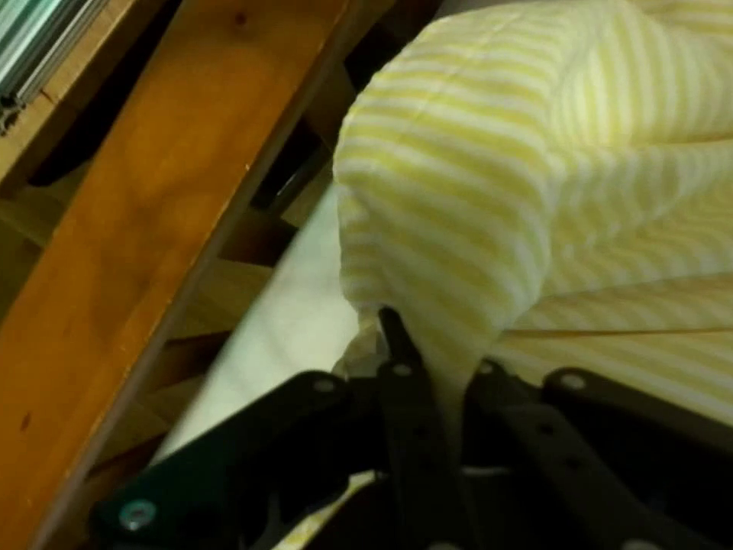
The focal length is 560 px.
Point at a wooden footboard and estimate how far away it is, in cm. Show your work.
Location: (126, 267)
Edge pixels: (55, 230), (178, 307)
Size in the image = sqrt((178 - 55)**2 + (307 - 230)**2) = 145 px
True size ~ 6.6 cm
Distance from the camera = focal length * true size / size in the image = 560 * 6.6 / 145 = 25.5 cm
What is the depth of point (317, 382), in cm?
12.0
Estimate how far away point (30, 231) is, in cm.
131.8
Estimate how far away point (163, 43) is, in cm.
23.5
